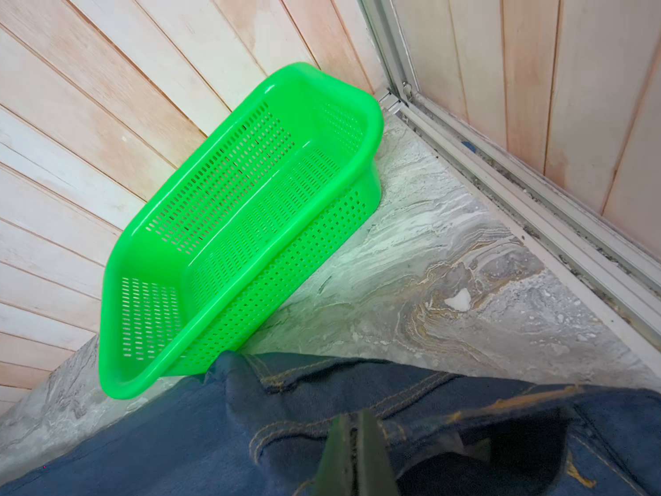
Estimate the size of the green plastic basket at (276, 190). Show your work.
Real size ~ 36.8 cm
Edge pixels: (99, 367), (369, 95)
Size in the image = sqrt((369 - 99)**2 + (367 - 95)**2) = 383 px
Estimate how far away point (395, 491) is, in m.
0.063
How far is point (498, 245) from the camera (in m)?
0.260
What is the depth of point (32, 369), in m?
0.581
